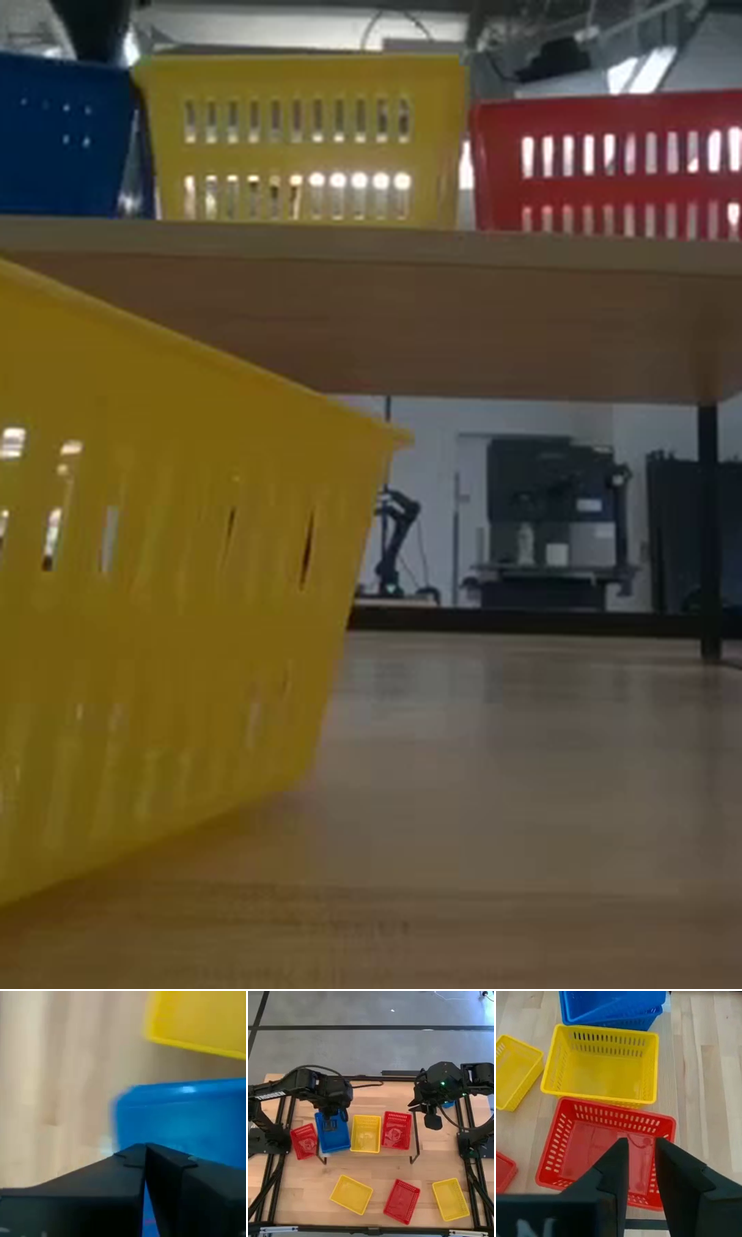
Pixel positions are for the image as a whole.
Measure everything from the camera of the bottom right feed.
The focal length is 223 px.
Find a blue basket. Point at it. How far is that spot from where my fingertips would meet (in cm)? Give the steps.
Where the fingertips would meet: at (637, 1151), depth ≈ 10.9 cm
Blue basket: at (611, 1006), depth ≈ 33.2 cm
Forward = object depth - fingertip depth = 33.2 - 10.9 = 22.3 cm
Right of the fingertips ≈ -1.6 cm
Down from the fingertips ≈ -18.1 cm
Distance = sqrt(forward^2 + right^2 + down^2) = sqrt(22.3^2 + (-1.6)^2 + (-18.1)^2) = 28.8 cm
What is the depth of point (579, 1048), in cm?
37.1
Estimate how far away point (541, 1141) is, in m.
0.472
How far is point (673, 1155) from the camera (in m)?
0.086
